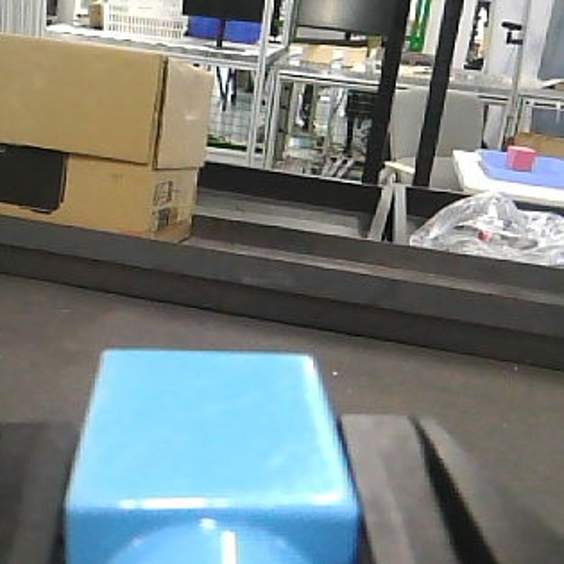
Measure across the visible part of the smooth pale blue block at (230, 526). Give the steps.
Actual span ≈ 2.9 cm
Opposite edges: (67, 526), (357, 526)
Apparent span = 357 - 67 = 290 px
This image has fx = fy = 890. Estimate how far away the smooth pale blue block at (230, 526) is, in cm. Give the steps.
Depth = focal length * actual span / apparent span = 890 * 2.9 / 290 = 8.9 cm
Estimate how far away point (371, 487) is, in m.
0.097
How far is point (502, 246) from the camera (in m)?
1.601
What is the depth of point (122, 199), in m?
1.046
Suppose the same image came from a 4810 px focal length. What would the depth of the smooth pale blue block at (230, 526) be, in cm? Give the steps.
Depth = focal length * actual span / apparent span = 4810 * 2.9 / 290 = 48.1 cm
